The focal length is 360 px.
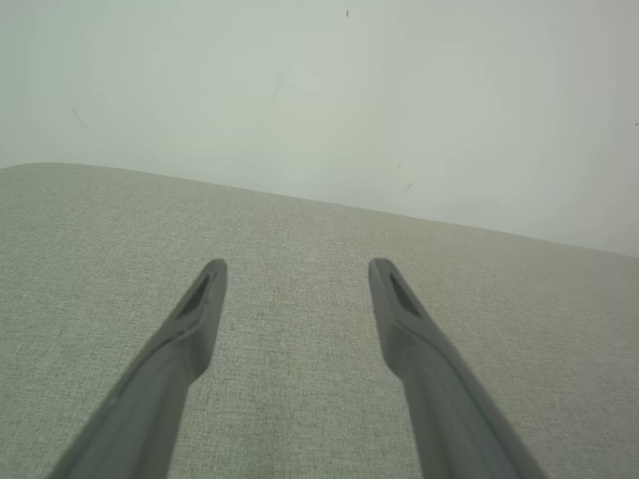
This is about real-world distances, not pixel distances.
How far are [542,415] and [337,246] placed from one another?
214 mm

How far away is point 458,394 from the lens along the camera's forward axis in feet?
0.215

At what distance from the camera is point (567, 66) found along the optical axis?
0.610 m

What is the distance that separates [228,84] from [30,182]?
32.1 cm

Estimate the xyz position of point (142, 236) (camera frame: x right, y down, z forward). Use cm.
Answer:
(-15.7, -0.3, 30.3)

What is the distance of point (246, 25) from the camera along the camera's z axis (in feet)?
1.739

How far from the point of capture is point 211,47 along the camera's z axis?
537 mm

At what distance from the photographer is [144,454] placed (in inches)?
2.21

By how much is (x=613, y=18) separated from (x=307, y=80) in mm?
495

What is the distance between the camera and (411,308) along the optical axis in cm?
8.7

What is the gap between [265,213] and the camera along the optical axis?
0.402 m

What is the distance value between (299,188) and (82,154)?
38.1 cm

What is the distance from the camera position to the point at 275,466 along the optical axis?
0.172m

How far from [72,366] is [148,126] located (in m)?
0.489

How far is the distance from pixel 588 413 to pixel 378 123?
50.0 cm

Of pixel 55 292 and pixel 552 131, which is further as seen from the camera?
pixel 552 131

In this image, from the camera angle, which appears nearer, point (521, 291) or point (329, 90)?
point (521, 291)

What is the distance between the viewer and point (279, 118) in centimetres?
59.6

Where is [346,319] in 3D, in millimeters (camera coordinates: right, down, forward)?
(21, 61, 267)

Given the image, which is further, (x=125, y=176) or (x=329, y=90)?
(x=329, y=90)

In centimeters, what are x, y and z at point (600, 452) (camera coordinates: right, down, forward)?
(18.4, 13.9, 22.4)

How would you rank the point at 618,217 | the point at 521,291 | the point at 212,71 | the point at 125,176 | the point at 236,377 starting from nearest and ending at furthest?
the point at 236,377, the point at 521,291, the point at 125,176, the point at 212,71, the point at 618,217

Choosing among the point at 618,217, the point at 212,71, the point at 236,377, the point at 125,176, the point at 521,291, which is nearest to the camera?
the point at 236,377
